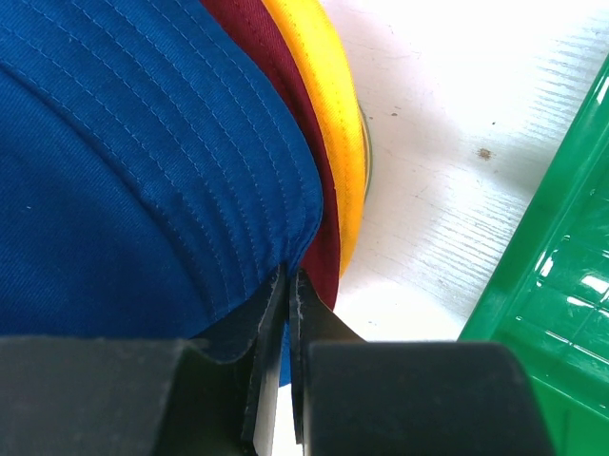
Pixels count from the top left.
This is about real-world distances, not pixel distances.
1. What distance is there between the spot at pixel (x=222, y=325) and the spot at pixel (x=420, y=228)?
17.2 cm
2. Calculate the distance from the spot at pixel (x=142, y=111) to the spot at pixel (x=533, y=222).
14.1 cm
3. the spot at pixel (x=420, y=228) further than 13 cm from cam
Yes
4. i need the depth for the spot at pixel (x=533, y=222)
13.8 cm
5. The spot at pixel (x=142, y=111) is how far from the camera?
11.3 cm
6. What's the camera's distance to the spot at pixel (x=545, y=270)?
19.3 cm
